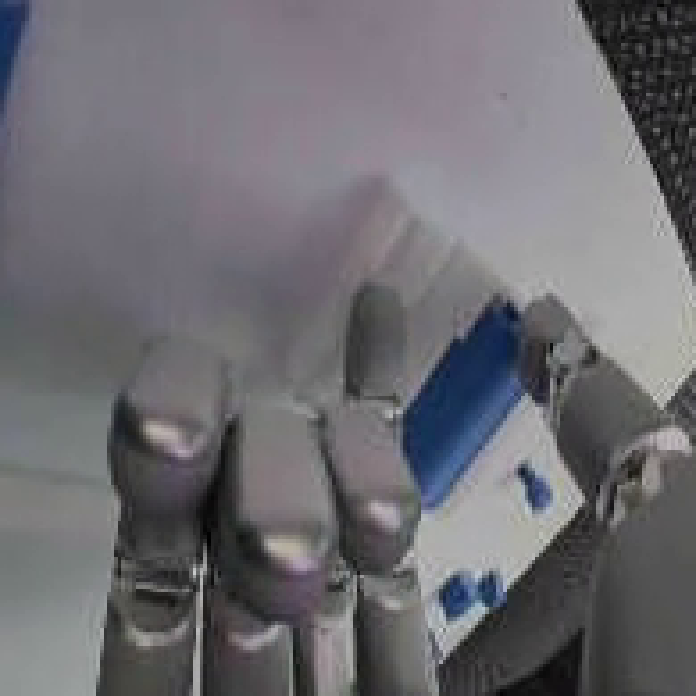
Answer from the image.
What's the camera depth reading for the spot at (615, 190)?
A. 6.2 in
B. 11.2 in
A

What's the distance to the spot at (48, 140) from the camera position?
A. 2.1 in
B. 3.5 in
B

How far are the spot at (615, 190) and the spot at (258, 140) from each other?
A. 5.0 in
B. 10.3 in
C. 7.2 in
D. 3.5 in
A

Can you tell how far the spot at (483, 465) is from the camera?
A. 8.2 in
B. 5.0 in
A

